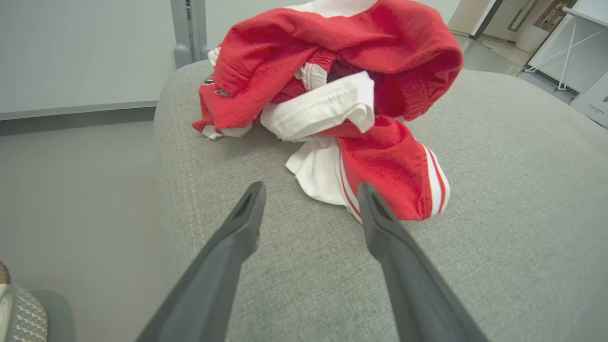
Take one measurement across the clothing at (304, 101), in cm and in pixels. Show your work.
Actual size ≈ 19.4 cm
Edges: (199, 91), (422, 113)
Size in pixels = √((422 − 199)² + (113 − 91)²) = 224 px
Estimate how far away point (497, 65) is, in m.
2.358
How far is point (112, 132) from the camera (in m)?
0.640
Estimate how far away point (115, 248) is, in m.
0.449
